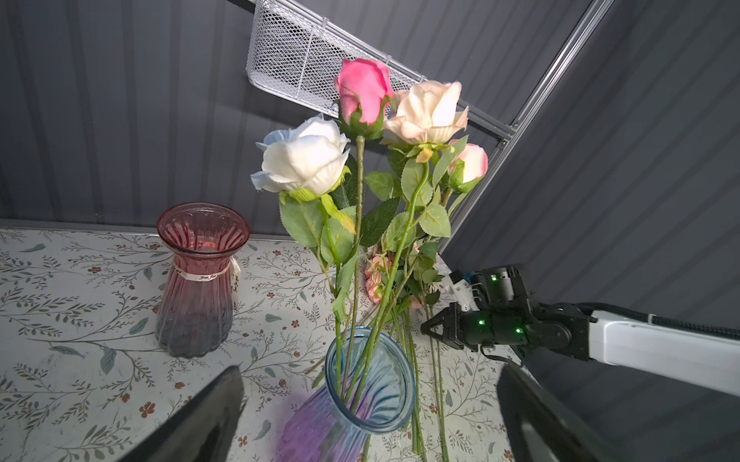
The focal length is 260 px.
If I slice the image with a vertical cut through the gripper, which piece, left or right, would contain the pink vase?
left
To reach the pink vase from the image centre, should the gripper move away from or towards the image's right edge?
away from
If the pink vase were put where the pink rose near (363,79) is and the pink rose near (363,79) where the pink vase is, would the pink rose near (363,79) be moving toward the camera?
no
